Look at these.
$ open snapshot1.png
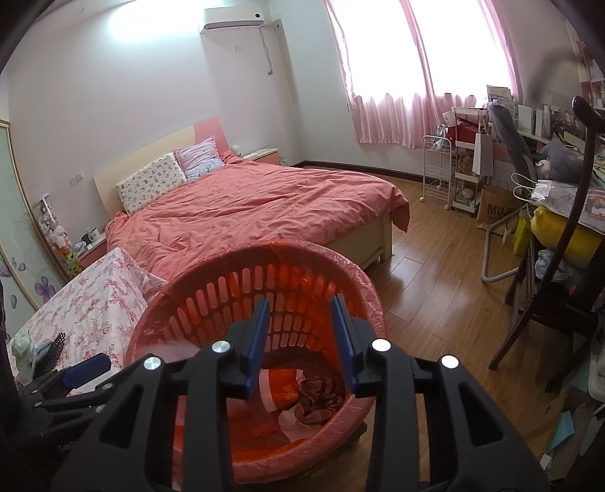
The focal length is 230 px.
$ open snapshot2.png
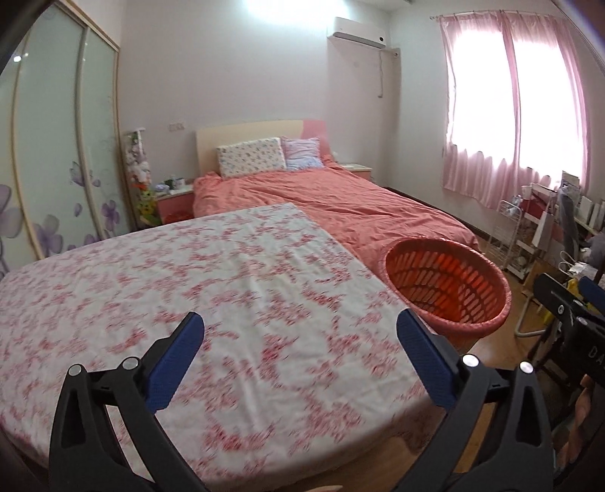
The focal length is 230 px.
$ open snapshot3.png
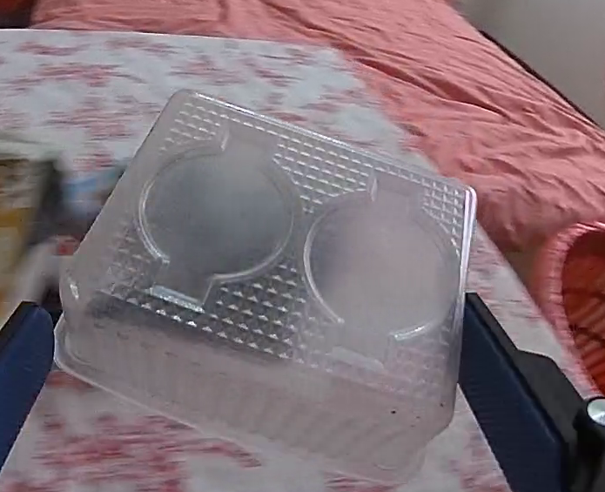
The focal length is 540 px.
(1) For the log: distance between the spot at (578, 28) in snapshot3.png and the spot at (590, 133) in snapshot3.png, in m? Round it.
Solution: 1.7 meters
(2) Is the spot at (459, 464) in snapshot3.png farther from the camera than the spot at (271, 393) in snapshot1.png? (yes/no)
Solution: no
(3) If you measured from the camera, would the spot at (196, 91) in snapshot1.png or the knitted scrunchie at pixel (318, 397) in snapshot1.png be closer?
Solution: the knitted scrunchie at pixel (318, 397) in snapshot1.png
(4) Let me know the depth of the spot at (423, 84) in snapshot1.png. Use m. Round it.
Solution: 1.4 meters
